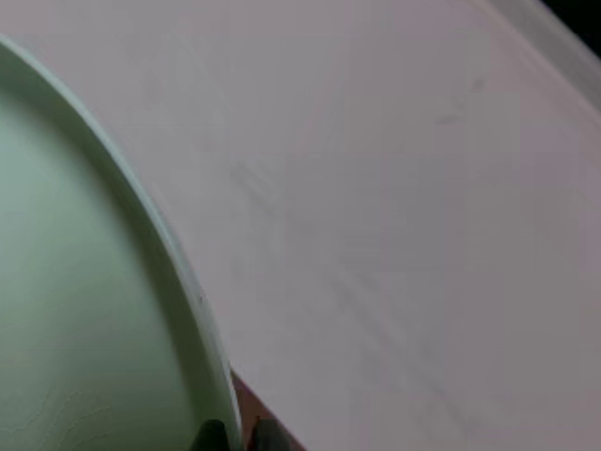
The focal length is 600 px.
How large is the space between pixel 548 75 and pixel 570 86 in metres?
0.015

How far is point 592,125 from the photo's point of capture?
0.403m

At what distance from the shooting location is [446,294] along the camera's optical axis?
46.0 cm

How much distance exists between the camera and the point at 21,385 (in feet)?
0.389

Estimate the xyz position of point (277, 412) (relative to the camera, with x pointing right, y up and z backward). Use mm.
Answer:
(-22, -171, -544)

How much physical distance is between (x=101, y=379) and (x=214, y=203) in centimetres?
38.7

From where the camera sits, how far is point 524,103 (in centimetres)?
40.8

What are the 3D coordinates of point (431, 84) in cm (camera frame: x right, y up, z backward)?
(8.6, 9.4, -42.0)

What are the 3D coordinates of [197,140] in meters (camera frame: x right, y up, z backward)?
(-0.084, 0.069, -0.483)

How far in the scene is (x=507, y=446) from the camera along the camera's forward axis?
1.582 feet

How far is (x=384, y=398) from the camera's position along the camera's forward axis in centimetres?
50.3

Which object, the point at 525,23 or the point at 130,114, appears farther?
the point at 130,114

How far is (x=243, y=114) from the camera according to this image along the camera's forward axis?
1.523ft

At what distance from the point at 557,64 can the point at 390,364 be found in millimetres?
247

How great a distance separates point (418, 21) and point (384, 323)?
0.223 m

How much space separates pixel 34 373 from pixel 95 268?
0.027 meters

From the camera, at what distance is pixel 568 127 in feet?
1.328

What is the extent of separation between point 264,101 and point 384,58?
9.2 centimetres

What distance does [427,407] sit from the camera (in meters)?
0.494

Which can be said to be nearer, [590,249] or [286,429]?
[590,249]
